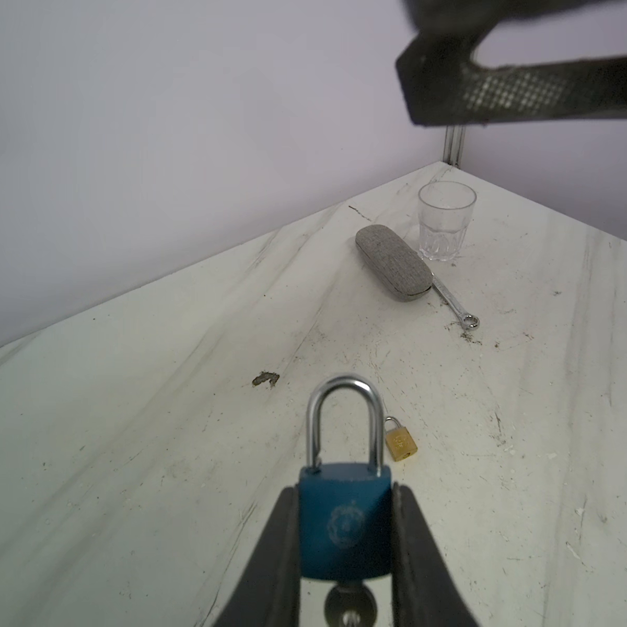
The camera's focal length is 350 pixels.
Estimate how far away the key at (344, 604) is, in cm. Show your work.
True size ≈ 1.4 cm
Edge pixels: (324, 604), (376, 604)
Size in pixels = 376 − 324 = 52 px
Distance = focal length × true size / size in pixels = 350 × 1.4 / 52 = 9.4 cm
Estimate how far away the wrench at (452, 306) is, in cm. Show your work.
True size ≈ 8.5 cm
Edge pixels: (432, 285), (474, 329)
Size in pixels = √((474 − 432)² + (329 − 285)²) = 61 px
Distance = focal length × true size / size in pixels = 350 × 8.5 / 61 = 48.8 cm
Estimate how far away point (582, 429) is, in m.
0.354
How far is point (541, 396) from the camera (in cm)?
38.3
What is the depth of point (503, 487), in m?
0.321
